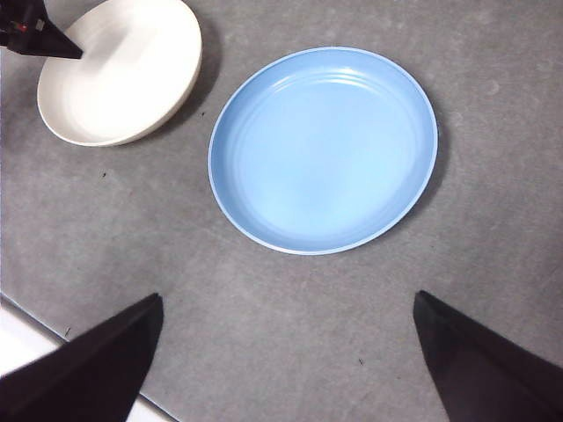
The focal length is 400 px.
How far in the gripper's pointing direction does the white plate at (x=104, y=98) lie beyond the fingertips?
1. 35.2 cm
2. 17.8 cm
1. 35.2 cm
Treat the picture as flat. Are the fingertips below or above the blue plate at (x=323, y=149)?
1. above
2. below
2. below
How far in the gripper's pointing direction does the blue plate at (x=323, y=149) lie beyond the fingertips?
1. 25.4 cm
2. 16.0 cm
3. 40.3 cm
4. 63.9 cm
1. 25.4 cm
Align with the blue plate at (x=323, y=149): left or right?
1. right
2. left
1. right
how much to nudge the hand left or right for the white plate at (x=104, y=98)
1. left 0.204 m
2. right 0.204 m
1. left 0.204 m
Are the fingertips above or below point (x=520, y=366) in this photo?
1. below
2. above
2. above
